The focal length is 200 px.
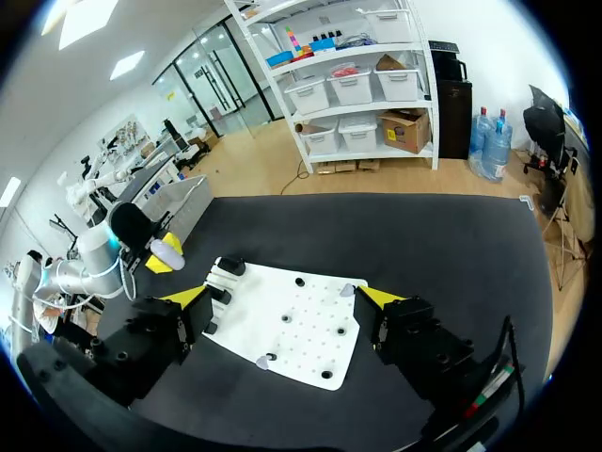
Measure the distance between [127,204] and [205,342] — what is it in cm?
27.2

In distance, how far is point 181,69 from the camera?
8.907ft

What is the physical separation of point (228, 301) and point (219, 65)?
3911 mm

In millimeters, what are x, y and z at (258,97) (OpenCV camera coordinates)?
(-572, -2238, 3125)

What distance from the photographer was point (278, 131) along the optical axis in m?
2.875

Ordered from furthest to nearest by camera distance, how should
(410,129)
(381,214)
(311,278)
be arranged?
(410,129) > (381,214) > (311,278)

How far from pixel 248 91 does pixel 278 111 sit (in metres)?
0.695

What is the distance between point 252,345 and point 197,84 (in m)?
4.398

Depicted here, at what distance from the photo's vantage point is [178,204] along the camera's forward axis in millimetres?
688

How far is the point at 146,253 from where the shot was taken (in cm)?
27.4

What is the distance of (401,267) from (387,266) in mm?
22

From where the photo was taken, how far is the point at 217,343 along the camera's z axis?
10.42 inches

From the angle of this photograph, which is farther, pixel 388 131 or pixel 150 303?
pixel 388 131

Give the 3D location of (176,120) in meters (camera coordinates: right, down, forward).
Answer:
(-2.641, -2.329, 3.682)

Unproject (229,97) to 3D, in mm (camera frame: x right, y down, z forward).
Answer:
(-1141, -2347, 3184)

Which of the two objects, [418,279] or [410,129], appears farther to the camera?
[410,129]

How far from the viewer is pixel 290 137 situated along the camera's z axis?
2.571 m

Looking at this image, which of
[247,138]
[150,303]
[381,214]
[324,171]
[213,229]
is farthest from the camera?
[247,138]

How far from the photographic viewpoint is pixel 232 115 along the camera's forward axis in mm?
3510

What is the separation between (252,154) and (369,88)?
190.9 cm

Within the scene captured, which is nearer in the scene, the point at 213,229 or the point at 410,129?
the point at 213,229

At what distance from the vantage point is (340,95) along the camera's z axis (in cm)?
114.8

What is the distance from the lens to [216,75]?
2.842m
